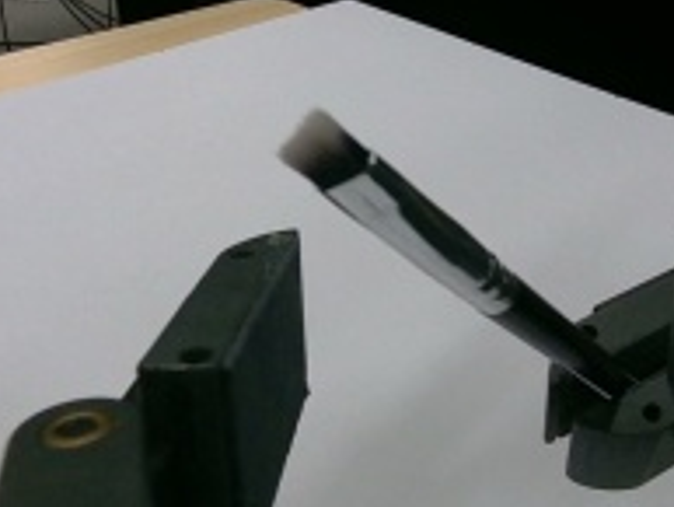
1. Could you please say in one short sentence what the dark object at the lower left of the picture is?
It is one of the gripper's fingers.
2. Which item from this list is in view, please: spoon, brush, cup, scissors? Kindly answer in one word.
Brush
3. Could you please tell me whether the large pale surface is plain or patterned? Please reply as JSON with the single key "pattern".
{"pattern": "plain"}
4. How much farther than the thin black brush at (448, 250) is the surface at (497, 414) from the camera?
19.9 cm.
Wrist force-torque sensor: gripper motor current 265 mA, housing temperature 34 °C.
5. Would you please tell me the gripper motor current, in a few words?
It is 265 mA.
